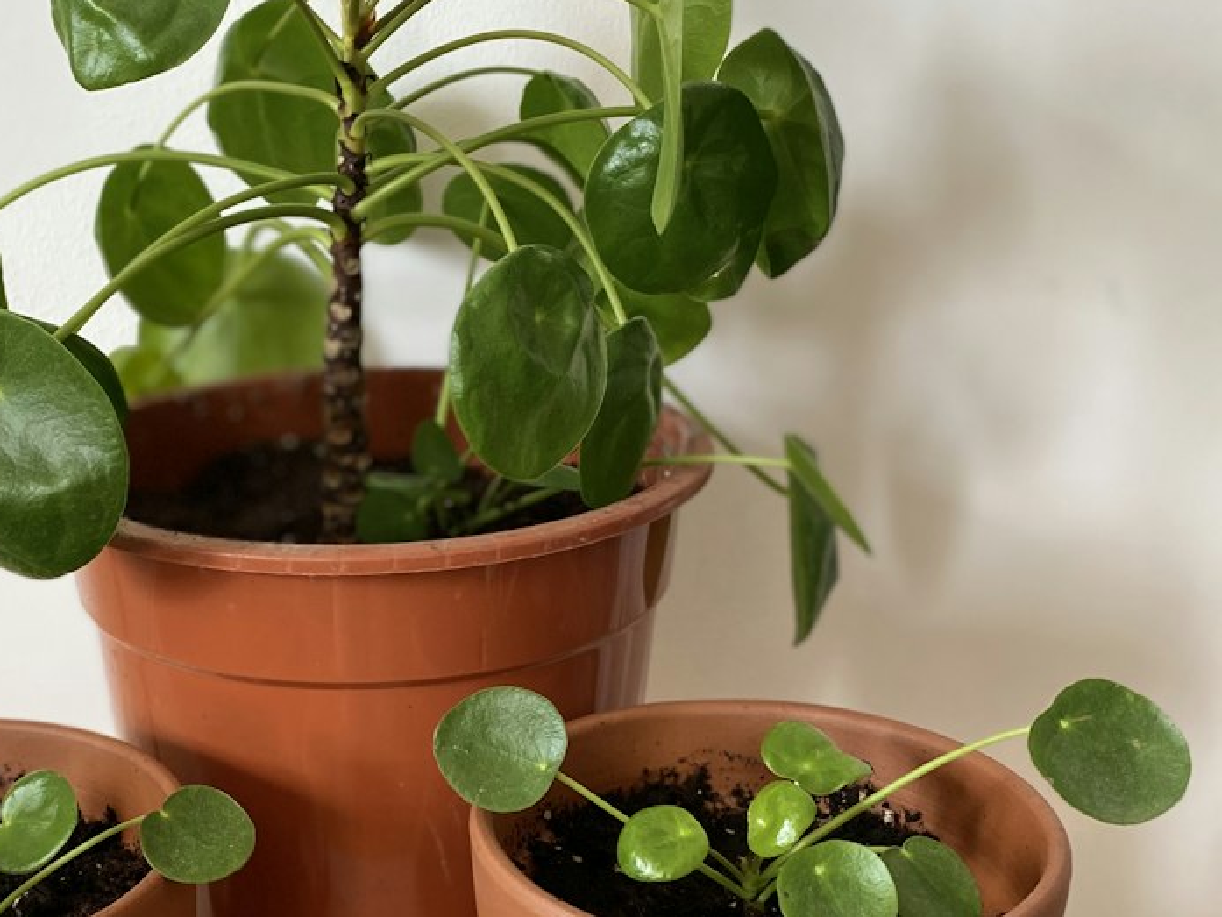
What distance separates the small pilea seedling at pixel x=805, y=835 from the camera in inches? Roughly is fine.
Approximately 22 inches.
